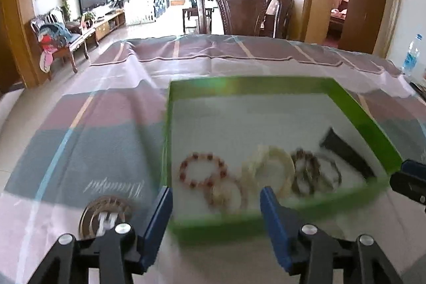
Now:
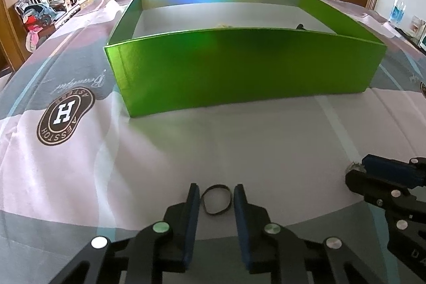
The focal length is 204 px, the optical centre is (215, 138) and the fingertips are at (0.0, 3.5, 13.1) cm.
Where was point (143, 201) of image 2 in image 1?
out of view
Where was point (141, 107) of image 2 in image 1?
[189, 238]
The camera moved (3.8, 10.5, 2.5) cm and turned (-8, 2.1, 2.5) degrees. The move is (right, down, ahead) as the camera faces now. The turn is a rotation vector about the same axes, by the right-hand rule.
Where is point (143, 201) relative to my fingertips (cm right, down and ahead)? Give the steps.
Match in image 1: out of view, so can't triangulate
Depth by eye ≈ 12.7 cm
Right of the camera ≈ -4.9 cm
Down from the camera ≈ 4.3 cm
From the fingertips = (right, down, depth) - fingertips = (-4.9, 4.3, 12.7) - (0.0, 3.5, 13.1) = (-4.9, 0.8, -0.4) cm
Between the fingers? maybe
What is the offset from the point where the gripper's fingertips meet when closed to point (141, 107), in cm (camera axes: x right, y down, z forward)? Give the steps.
Match in image 1: (189, 238)
Lens distortion: too large to triangulate
Depth by eye ≈ 16.3 cm
Right of the camera ≈ -6.2 cm
Down from the camera ≈ -2.6 cm
From the fingertips = (right, down, depth) - fingertips = (-6.2, -2.6, 16.3) - (0.0, 3.5, 13.1) = (-6.2, -6.1, 3.2) cm
Between the fingers? no
